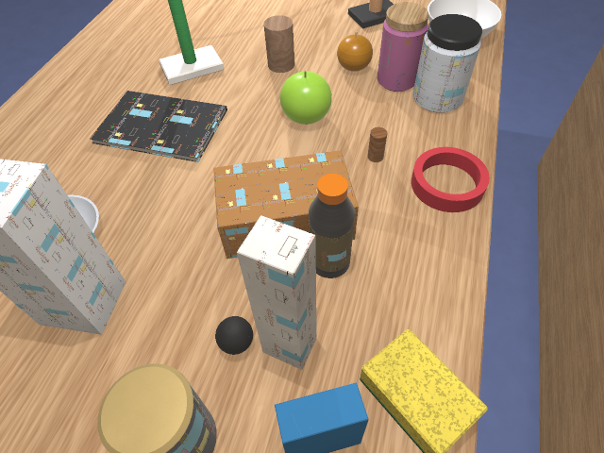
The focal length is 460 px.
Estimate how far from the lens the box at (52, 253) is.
0.410 meters

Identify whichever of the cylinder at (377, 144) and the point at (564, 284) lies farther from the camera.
The point at (564, 284)

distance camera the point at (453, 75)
0.654 meters

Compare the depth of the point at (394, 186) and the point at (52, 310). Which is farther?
The point at (394, 186)

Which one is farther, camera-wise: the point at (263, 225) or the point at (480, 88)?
The point at (480, 88)

